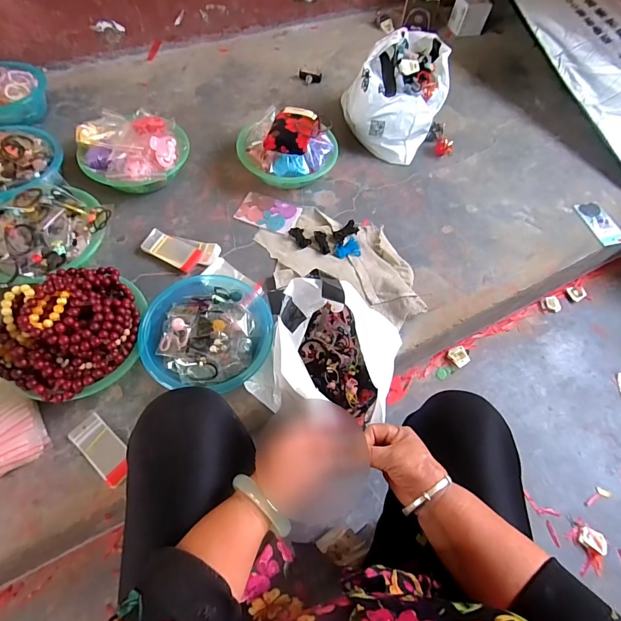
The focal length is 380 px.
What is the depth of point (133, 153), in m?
0.825
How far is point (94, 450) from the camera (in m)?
0.615
